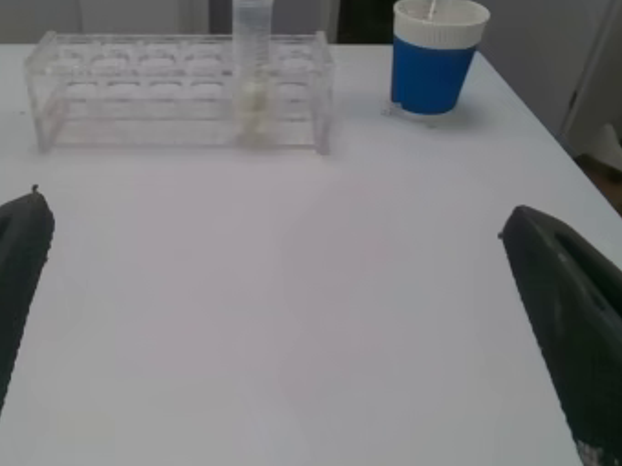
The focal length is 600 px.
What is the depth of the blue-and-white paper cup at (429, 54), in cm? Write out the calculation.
Real size ≈ 6.3 cm
Endpoints: (394, 54), (473, 56)
Size in the image = sqrt((473 - 394)^2 + (56 - 54)^2) = 79 px
Distance = focal length * real size / size in the image = 600 * 6.3 / 79 = 47.8 cm
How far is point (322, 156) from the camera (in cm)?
47.9
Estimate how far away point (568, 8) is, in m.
1.427
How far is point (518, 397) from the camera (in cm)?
29.7
